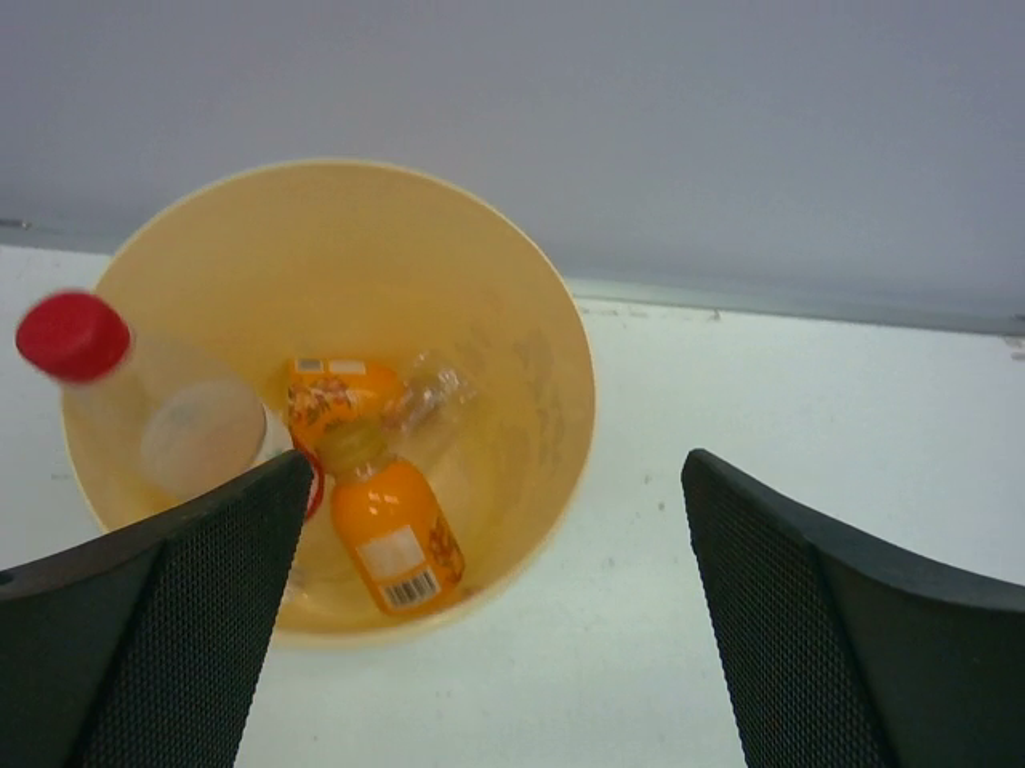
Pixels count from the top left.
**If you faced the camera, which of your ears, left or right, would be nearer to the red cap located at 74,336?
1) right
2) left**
1)

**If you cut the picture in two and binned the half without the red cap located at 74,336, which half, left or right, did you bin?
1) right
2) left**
1)

